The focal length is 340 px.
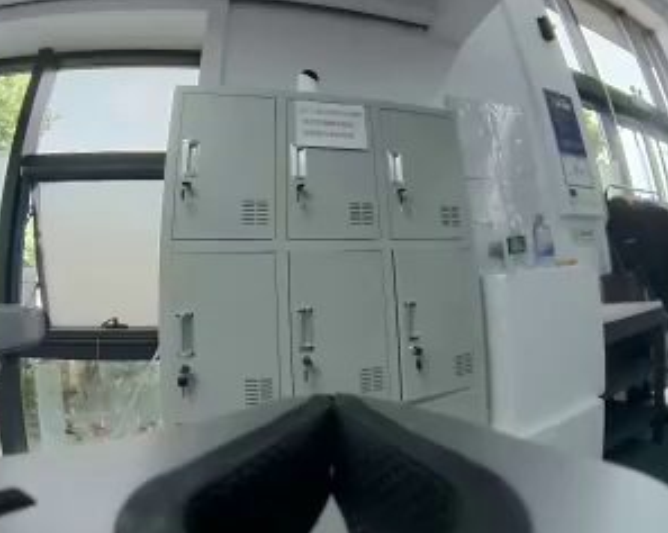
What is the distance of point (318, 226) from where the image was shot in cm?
89.1

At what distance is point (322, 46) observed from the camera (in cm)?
144.1

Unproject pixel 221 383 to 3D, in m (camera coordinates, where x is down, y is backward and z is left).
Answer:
(0.287, -0.790, 0.270)

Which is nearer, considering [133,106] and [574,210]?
[133,106]

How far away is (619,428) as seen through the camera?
1.264 meters

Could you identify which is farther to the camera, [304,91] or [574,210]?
[574,210]

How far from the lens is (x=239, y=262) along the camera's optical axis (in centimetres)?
82.9

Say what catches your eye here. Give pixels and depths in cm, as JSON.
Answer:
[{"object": "lockers", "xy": [313, 259], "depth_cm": 87.9}]

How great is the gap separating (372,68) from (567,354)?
148.9 cm

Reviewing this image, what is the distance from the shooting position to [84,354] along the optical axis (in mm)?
1314

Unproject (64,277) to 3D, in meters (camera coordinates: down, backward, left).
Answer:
(0.081, -1.395, 1.301)

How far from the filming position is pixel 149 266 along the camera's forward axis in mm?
1500

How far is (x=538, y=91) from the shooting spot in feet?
5.882

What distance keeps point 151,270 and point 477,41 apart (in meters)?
2.242

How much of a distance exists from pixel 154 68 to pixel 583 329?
7.576 feet

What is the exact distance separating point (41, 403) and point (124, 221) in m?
1.012

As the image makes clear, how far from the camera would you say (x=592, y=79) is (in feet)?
7.853
